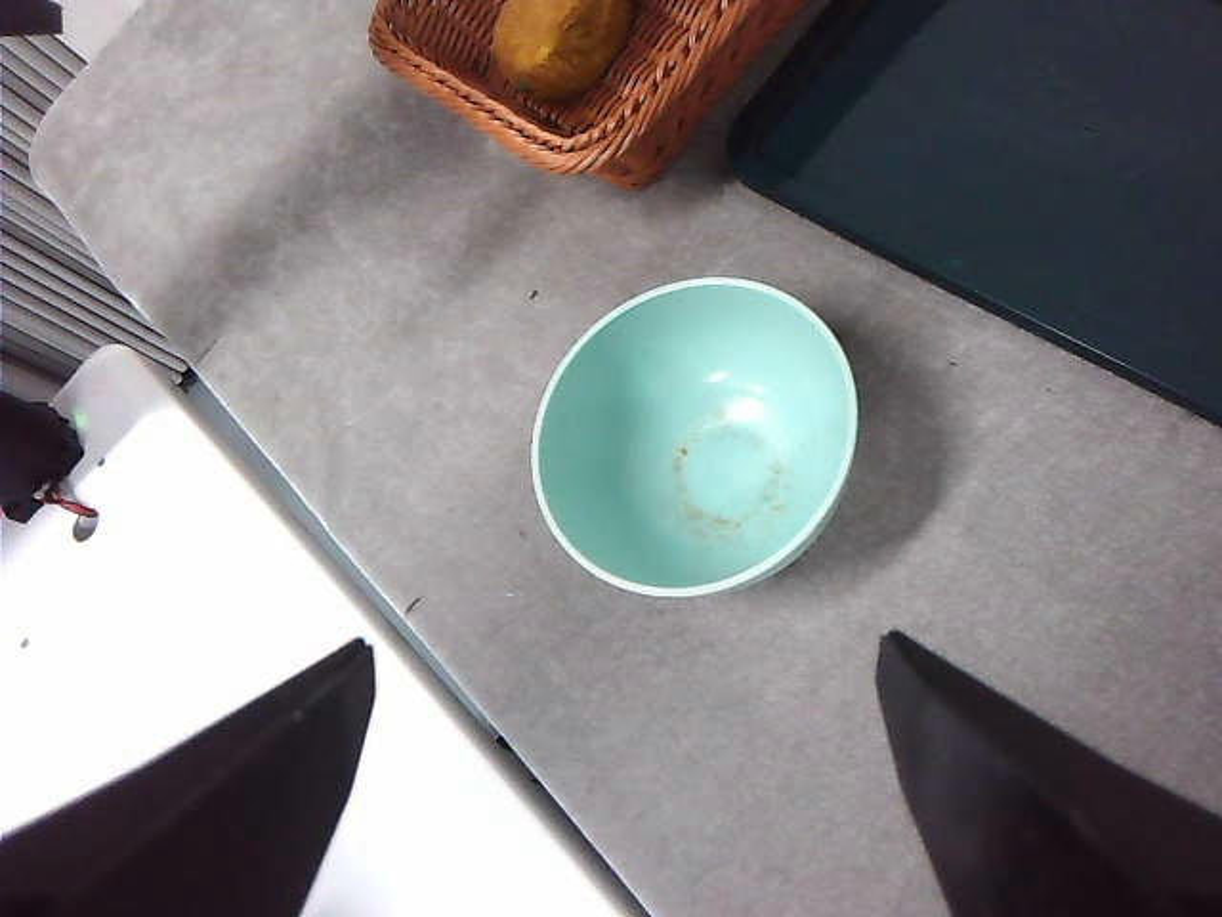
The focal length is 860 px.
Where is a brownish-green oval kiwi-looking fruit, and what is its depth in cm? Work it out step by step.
Position in the image: (554, 46)
Opposite edges: (493, 49), (621, 49)
Size in pixels = 621 − 493 = 128 px
True size ≈ 6.4 cm
Depth = focal length × true size ÷ size in pixels = 860 × 6.4 ÷ 128 = 43.0 cm
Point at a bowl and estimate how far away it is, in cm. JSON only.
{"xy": [694, 444], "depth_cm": 35.8}
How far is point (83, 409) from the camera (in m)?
0.522
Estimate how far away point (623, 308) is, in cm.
33.3
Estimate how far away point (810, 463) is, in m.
0.329
